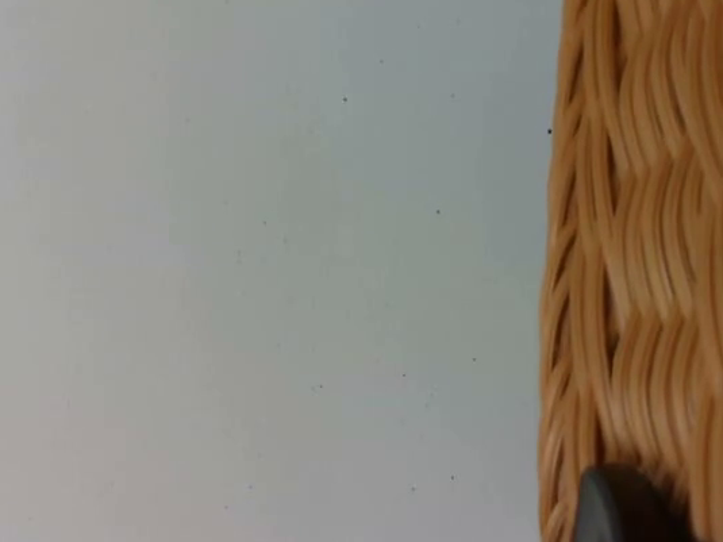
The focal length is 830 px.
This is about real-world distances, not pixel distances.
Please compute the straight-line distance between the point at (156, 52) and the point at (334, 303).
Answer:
around 11.2 centimetres
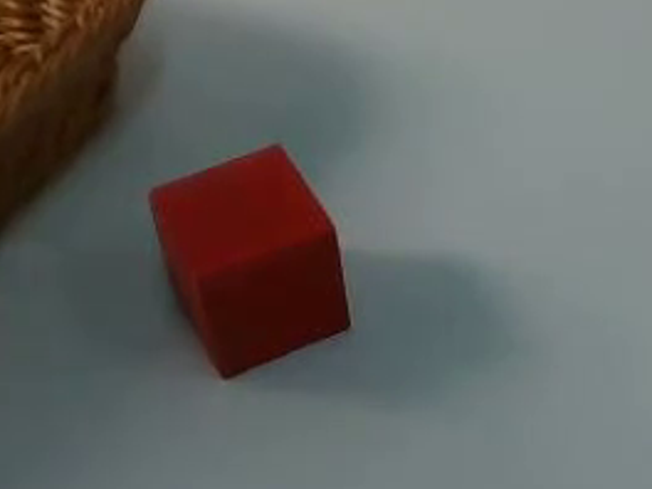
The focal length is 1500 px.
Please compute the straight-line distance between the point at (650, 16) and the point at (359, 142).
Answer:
around 14.2 centimetres
